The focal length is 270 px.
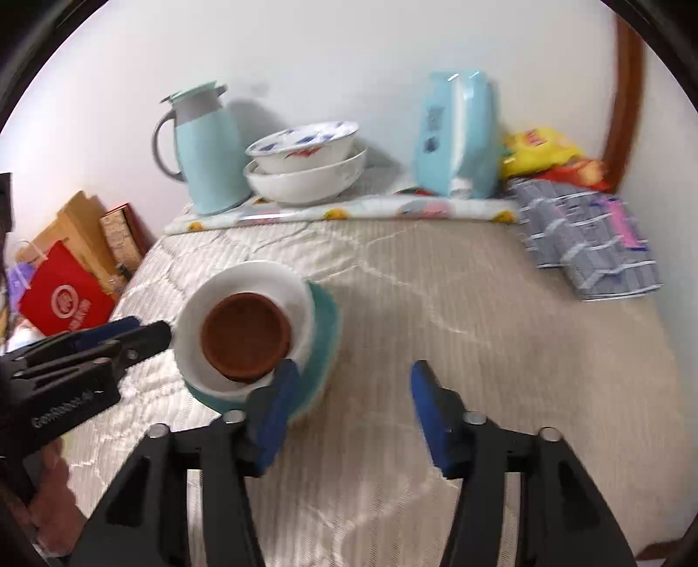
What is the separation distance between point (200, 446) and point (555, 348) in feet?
0.995

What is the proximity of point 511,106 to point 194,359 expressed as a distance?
0.623 metres

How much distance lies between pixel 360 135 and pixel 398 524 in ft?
1.857

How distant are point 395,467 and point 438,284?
0.636ft

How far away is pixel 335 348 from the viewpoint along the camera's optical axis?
20.9cm

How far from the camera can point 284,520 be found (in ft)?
0.503

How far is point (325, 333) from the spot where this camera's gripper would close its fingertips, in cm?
8.7

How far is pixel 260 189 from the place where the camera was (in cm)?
35.5

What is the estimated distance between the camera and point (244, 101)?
0.385 metres

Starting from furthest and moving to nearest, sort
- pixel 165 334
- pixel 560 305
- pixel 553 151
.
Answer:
pixel 553 151 > pixel 560 305 > pixel 165 334

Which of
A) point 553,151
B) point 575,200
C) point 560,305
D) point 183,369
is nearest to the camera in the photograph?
point 183,369

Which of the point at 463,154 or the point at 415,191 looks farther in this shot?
the point at 415,191

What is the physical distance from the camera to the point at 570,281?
0.890 feet

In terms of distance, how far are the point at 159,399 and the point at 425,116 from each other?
0.505 meters

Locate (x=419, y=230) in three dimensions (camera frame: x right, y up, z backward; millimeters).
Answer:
(87, 90, -346)

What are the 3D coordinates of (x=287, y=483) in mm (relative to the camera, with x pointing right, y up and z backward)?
(-54, -150, -174)

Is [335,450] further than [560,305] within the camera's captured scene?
No

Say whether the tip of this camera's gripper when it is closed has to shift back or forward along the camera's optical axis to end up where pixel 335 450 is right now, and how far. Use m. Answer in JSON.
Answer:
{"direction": "forward", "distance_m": 0.062}

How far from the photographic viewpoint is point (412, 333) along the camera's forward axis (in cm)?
25.3

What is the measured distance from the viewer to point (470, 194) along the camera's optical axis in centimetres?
35.1

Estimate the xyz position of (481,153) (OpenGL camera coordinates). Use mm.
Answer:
(155, 175, -267)

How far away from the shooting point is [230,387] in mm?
178

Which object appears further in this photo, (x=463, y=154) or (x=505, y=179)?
(x=505, y=179)

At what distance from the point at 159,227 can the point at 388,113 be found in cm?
68.0

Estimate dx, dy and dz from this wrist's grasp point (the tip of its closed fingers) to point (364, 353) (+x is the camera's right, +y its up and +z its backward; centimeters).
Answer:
(0.8, -1.5, -11.6)

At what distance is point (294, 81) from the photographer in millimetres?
361

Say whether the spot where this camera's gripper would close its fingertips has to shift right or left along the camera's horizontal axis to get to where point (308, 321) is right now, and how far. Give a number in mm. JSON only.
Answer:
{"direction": "left", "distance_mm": 33}
